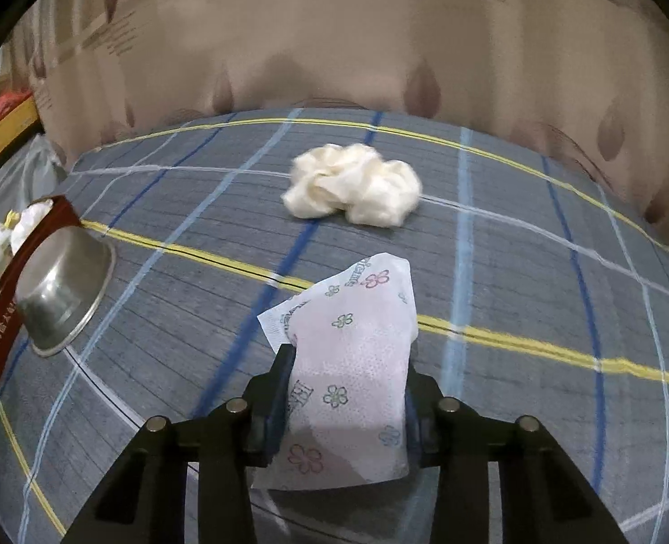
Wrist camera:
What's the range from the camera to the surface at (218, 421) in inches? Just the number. 2.7
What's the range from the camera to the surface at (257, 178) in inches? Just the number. 9.1
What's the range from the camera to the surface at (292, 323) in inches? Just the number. 4.6
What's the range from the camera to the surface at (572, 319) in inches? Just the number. 4.9
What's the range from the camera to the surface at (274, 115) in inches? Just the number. 12.4
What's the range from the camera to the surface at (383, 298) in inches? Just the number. 4.1
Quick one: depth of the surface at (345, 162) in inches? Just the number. 7.2
